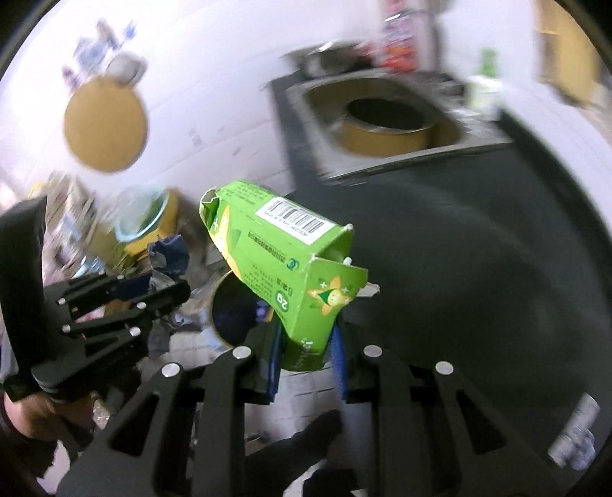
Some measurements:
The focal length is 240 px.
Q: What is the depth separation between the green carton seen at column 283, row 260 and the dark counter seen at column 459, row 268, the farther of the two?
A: 13.9 centimetres
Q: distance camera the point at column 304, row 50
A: 60.9 centimetres
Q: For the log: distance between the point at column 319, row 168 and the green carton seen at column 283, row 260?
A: 31.2 centimetres
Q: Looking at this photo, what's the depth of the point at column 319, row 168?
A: 37.6 centimetres
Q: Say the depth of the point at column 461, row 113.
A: 38.1 centimetres
